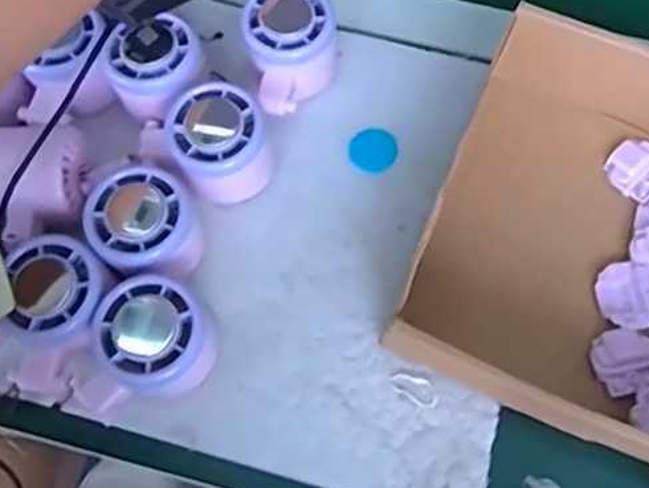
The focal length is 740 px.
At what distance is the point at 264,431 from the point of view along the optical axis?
415 mm

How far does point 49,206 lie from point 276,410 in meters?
0.167

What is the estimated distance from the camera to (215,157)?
40.3 centimetres

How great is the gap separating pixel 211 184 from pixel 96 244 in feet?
0.268

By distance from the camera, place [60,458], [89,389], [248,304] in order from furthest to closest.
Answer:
1. [60,458]
2. [248,304]
3. [89,389]

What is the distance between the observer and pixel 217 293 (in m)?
0.432

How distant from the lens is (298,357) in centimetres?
42.5

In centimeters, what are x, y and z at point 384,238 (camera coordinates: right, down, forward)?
(3.7, -0.4, 44.1)

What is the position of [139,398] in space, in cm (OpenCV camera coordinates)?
(-9.9, 8.2, 41.1)

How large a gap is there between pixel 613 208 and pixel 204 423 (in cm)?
26.8

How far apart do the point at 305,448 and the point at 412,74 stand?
0.770 ft

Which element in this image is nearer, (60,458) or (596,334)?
(596,334)

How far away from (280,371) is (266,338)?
20mm

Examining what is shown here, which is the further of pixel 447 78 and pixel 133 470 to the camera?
pixel 133 470

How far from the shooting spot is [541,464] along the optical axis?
0.403 m

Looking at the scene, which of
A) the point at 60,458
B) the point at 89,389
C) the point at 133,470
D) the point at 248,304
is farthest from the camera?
the point at 60,458

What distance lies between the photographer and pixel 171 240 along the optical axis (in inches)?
15.42

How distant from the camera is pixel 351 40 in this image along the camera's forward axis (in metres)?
0.470

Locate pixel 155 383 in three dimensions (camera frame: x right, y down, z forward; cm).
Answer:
(-8.1, 6.7, 37.0)

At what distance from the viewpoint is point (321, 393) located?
0.416 m

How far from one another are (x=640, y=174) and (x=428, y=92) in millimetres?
140

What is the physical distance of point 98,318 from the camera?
379 millimetres

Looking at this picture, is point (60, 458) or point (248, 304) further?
point (60, 458)
